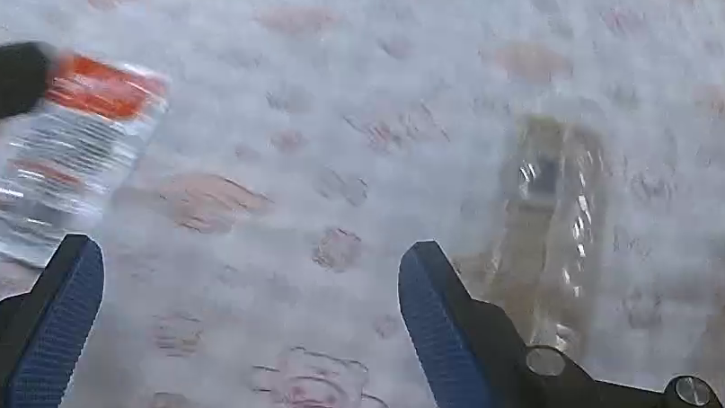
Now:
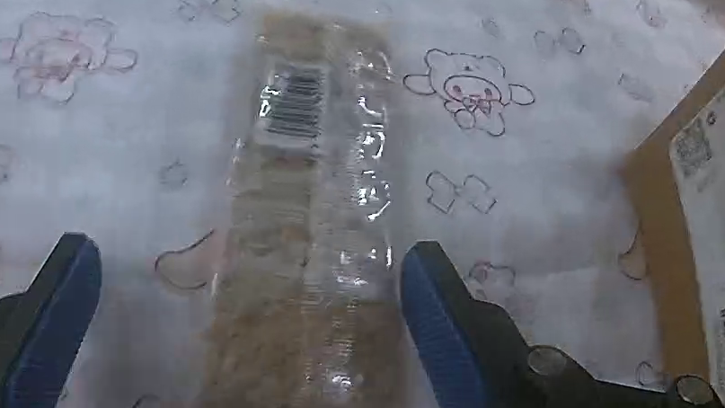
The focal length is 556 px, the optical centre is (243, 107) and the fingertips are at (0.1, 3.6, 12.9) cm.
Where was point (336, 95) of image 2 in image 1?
[567, 174]
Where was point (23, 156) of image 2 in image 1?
[375, 187]
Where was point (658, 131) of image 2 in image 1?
out of view
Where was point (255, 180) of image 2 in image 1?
[516, 221]
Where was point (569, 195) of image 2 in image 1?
[702, 256]
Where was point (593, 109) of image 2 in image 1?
out of view
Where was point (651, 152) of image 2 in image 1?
out of view
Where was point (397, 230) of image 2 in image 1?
[594, 263]
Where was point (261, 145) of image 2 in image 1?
[521, 200]
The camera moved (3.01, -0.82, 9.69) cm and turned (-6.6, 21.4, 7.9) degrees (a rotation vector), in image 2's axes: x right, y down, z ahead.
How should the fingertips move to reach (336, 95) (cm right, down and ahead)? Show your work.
Same point in image 1: (567, 174)
Lens distortion: too large to triangulate
Estimated depth ≈ 16.3 cm
Right of the camera = (x − centre x) × depth / focal length = (336 − 243) × 16.3 / 556 = 2.7 cm
Down from the camera = (y − centre y) × depth / focal length = (95 − 107) × 16.3 / 556 = -0.4 cm
Offset = (right, down, depth) − fingertips = (2.7, -0.4, 16.3) − (0.1, 3.6, 12.9) = (2.6, -4.0, 3.4) cm
Between the fingers? no
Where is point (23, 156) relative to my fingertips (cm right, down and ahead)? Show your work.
Same point in image 1: (375, 187)
Lens distortion: too large to triangulate
Estimated depth ≈ 14.3 cm
Right of the camera ≈ -6.0 cm
Down from the camera ≈ 1.4 cm
Offset = (right, down, depth) − fingertips = (-6.0, 1.4, 14.3) − (0.1, 3.6, 12.9) = (-6.1, -2.2, 1.4) cm
Between the fingers? no
